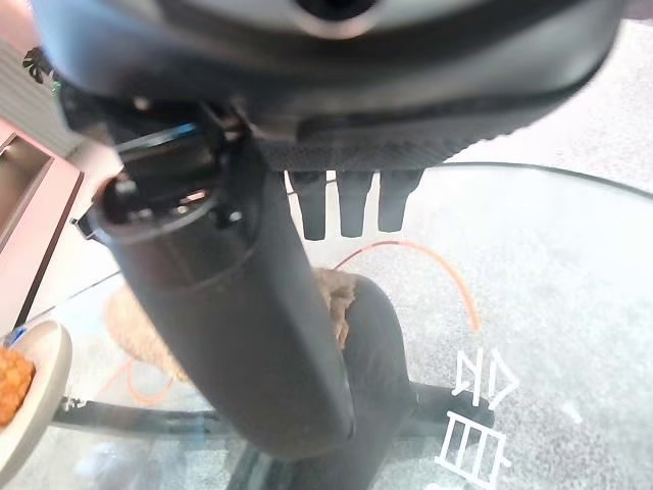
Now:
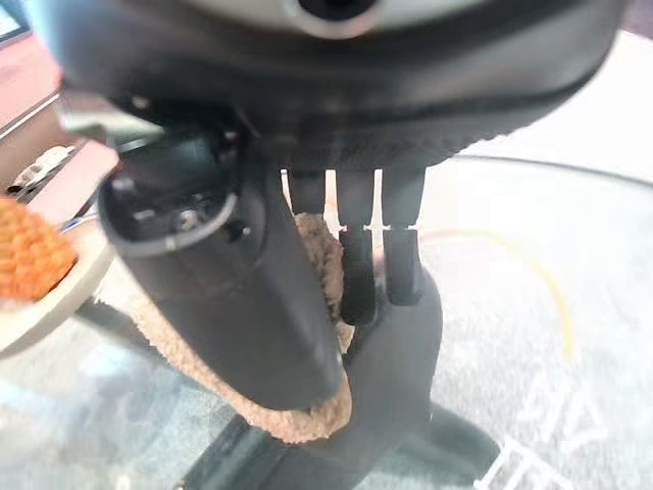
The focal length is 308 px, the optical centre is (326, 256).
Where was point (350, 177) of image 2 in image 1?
on the gripper
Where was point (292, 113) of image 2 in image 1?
on the gripper
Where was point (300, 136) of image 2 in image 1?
on the gripper
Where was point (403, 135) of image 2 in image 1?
on the gripper
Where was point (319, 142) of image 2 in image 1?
on the gripper
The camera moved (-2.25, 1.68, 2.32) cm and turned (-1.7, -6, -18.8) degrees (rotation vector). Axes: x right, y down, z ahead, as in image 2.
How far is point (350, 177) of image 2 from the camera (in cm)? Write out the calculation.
Same point in image 1: it moves with the camera, so can't triangulate
Depth ≈ 10.6 cm
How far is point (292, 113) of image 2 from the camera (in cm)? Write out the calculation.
Same point in image 1: it moves with the camera, so can't triangulate
Depth ≈ 5.5 cm
